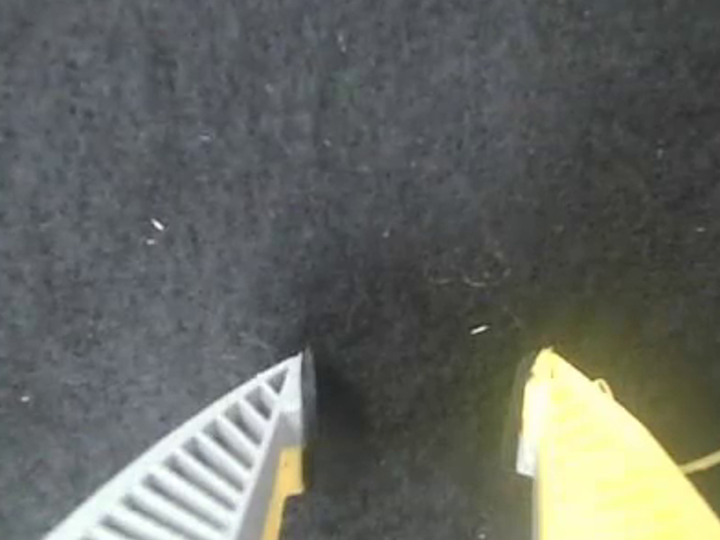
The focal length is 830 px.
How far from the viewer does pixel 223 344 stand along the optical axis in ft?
0.384

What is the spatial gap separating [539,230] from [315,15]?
4.1 centimetres

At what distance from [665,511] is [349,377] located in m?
0.047

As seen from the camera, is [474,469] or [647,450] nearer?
[647,450]

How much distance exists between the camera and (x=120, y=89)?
4.31 inches

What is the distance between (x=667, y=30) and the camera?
0.347 feet

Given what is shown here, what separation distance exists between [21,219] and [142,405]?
30 millimetres

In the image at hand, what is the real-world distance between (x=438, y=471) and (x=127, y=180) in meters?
0.059

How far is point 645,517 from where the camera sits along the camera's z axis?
0.283 ft

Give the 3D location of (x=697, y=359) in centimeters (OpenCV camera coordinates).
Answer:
(4.7, 1.3, 11.6)

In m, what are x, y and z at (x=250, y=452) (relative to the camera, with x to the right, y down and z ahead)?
(-0.013, 0.022, 0.100)

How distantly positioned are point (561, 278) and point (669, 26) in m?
0.035

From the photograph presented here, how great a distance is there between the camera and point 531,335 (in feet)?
0.379

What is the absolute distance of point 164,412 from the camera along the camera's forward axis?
0.119m

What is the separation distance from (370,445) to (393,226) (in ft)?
0.105

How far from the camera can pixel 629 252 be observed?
11.3 centimetres

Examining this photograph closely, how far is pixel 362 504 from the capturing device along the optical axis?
0.400ft

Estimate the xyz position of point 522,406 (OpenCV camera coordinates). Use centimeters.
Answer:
(2.1, 1.8, 10.8)

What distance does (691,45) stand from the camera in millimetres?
106
